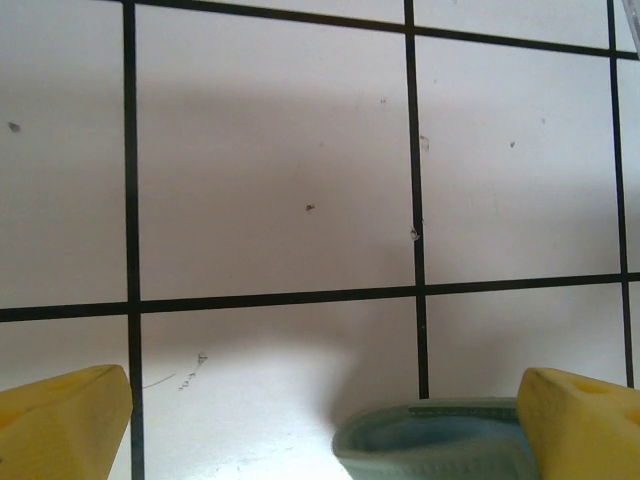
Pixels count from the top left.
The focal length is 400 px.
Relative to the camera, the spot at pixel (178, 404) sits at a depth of 126 millimetres.
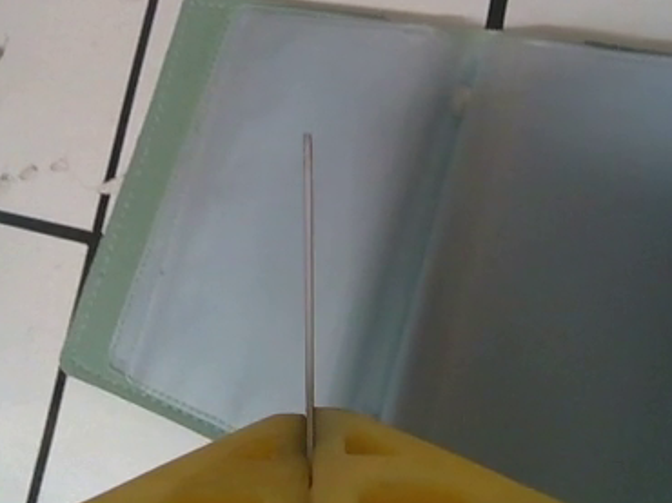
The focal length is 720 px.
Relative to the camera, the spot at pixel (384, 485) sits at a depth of 74 millimetres.
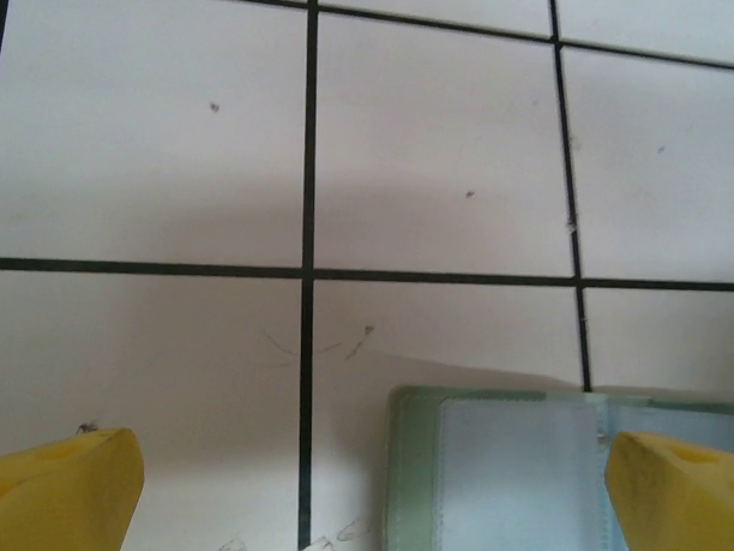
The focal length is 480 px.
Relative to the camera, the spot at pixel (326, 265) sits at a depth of 157 millimetres.
